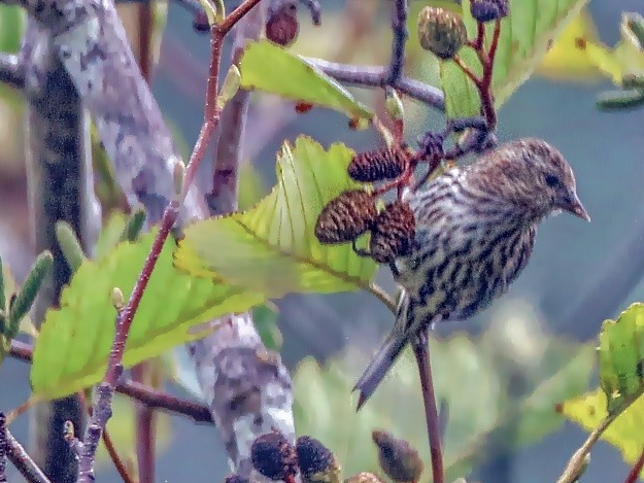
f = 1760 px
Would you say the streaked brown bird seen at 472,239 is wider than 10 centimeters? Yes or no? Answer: No.
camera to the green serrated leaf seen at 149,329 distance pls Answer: Roughly 58.7 centimeters.
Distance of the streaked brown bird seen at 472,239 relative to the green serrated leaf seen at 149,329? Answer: Somewhere around 23.4 centimeters.
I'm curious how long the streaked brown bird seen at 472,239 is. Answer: 14.1 centimeters or so.
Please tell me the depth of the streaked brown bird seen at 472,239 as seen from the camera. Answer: I'd say 77.0 centimeters.
